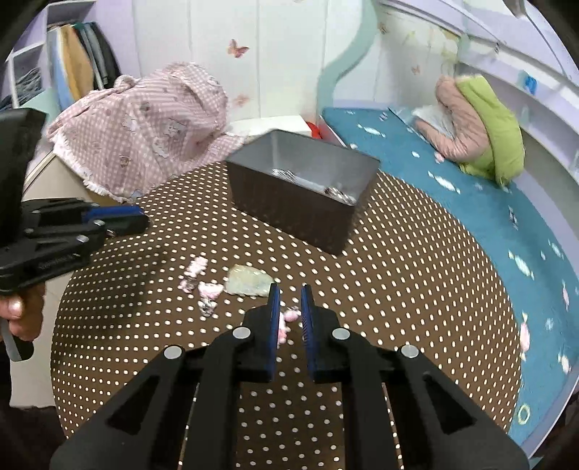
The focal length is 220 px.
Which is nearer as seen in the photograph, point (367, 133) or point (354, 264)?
point (354, 264)

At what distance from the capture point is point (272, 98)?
1.238 metres

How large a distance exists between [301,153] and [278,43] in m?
1.240

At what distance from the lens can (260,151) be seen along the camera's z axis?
26.4cm

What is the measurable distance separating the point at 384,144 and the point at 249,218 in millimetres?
1004

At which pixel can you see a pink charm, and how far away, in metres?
[291,315], 0.179 metres

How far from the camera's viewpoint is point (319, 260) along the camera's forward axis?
0.710ft

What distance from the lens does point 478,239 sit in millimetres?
584

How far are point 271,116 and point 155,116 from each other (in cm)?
88.5

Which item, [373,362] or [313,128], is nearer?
[373,362]

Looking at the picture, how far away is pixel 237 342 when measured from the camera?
6.5cm

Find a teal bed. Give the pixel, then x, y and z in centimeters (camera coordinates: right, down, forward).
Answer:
[470, 203], at (77.6, -14.0, 71.3)

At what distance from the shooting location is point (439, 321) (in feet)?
0.542

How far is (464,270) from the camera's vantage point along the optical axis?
0.199 meters

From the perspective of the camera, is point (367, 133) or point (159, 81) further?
point (367, 133)

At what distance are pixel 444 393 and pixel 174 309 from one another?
0.207m

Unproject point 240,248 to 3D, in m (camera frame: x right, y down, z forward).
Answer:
(-0.050, 0.014, 0.226)

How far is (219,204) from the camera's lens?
10.76 inches

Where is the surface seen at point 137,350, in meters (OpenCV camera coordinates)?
(-0.140, 0.106, 0.150)
